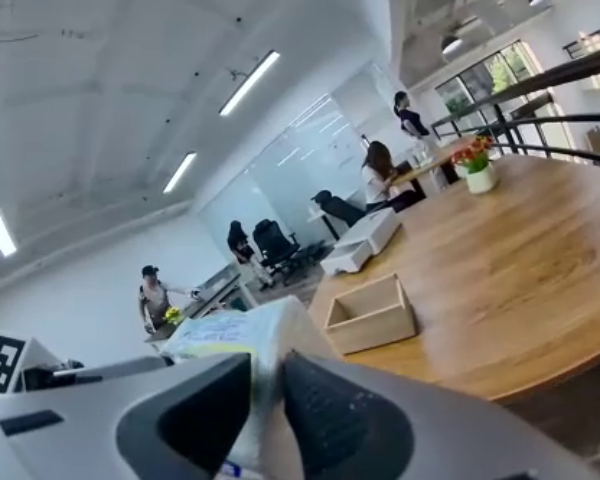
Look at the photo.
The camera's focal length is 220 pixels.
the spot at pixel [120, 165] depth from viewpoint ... 3.29m
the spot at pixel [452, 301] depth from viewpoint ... 0.39m
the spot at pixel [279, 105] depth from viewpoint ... 3.76m
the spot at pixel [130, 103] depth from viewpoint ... 2.36m
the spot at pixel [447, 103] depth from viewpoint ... 4.74m
